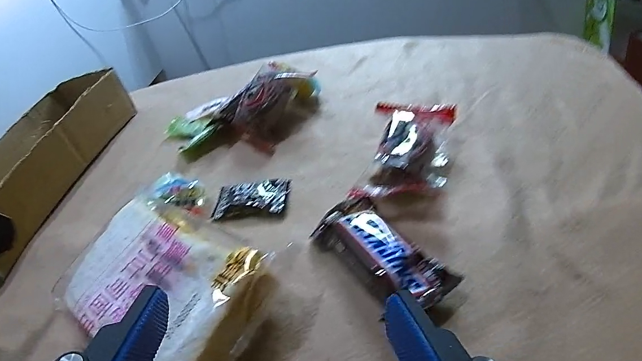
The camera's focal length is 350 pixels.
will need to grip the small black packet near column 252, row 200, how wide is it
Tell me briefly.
roughly 0.023 metres
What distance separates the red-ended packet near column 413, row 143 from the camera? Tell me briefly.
I'd estimate 0.185 metres.
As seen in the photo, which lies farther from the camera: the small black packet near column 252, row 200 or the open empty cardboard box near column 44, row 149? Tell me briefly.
The open empty cardboard box is more distant.
